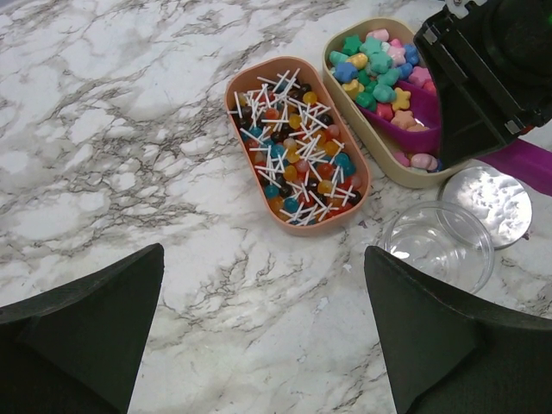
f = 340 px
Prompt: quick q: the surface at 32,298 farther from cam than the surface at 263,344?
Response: No

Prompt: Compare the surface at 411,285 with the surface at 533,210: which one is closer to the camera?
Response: The surface at 411,285

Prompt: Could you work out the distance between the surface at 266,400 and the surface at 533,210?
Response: 31.2 centimetres

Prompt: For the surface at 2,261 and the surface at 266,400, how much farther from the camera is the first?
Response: 7.0 centimetres

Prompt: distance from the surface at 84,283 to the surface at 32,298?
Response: 1.3 centimetres

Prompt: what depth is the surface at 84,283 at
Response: 9.8 centimetres

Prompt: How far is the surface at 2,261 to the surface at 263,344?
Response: 30.7 centimetres

